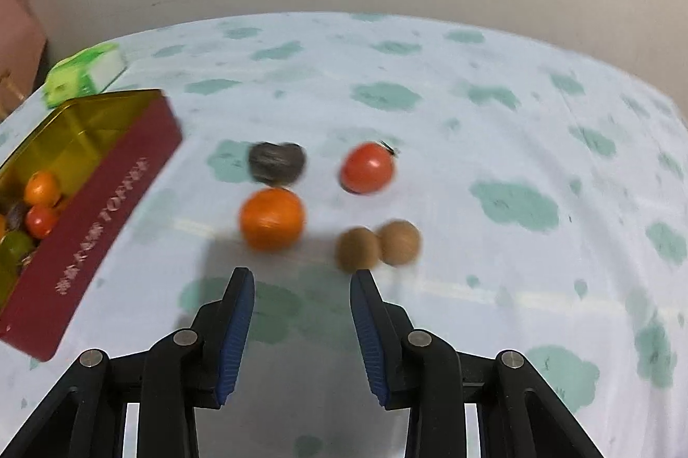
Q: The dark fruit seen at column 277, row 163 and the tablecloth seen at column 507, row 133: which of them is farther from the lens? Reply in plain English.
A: Given the dark fruit seen at column 277, row 163 and the tablecloth seen at column 507, row 133, the farther one from the lens is the tablecloth.
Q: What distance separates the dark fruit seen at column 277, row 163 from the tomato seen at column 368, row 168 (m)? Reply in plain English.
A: The estimated distance from the tomato seen at column 368, row 168 to the dark fruit seen at column 277, row 163 is 0.06 meters.
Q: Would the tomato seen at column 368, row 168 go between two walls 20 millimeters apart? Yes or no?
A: no
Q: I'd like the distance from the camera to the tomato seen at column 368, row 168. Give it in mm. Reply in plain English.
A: From the viewpoint of this photo, the tomato seen at column 368, row 168 is 194 millimeters away.
